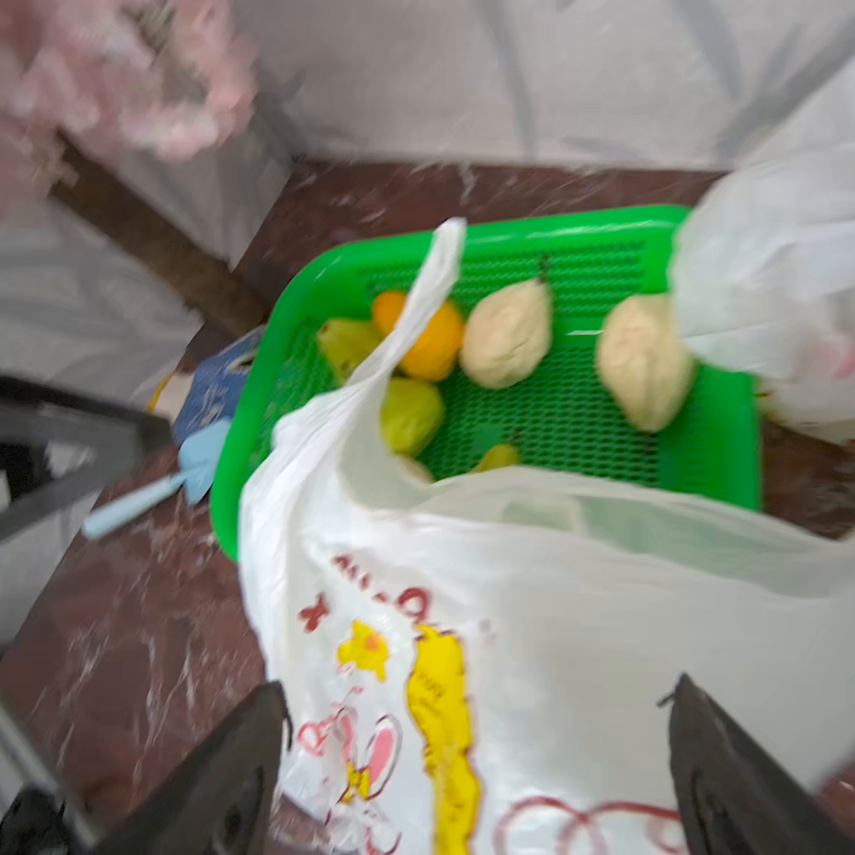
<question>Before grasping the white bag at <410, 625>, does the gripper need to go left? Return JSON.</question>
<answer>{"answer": true}</answer>
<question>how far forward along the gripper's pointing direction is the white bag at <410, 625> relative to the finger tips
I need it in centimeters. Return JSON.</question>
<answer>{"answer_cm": 8.2}</answer>
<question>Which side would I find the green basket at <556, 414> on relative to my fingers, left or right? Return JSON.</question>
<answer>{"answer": "right"}</answer>
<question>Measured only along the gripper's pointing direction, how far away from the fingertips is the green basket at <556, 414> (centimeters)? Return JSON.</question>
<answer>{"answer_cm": 30.3}</answer>
